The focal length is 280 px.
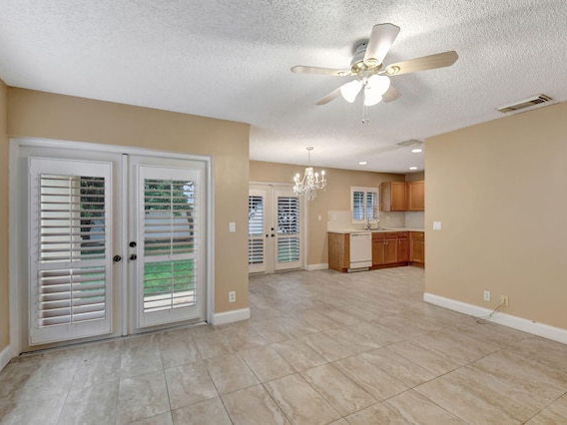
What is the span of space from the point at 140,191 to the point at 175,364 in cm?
181

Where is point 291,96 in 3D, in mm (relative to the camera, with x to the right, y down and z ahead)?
(84, -1163, 2795)

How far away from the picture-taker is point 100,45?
1963 millimetres

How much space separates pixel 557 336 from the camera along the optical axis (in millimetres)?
2938

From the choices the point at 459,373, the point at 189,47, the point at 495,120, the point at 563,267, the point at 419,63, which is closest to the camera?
the point at 419,63

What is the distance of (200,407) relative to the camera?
6.41ft

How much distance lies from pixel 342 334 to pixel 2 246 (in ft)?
11.1

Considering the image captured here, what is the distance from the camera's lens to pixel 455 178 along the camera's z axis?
3.94 meters

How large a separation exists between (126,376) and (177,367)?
395mm

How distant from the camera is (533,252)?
10.4 feet

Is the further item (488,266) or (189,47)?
(488,266)

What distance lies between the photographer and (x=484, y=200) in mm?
3608

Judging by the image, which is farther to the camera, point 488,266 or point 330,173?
point 330,173

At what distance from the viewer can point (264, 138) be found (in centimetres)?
430

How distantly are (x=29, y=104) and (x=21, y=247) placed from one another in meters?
1.36

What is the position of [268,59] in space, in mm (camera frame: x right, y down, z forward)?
(-119, -1174, 2140)

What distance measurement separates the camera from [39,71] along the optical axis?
231cm

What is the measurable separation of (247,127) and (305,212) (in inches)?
131

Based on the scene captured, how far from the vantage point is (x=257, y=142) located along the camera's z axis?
4.53 metres

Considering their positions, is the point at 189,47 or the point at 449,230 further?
the point at 449,230

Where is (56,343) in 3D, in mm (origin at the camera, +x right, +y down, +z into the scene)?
(-2254, 1302, 2773)

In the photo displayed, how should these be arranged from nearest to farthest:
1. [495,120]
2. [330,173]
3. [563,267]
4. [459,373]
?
[459,373] → [563,267] → [495,120] → [330,173]

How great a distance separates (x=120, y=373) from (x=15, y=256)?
1.47 m
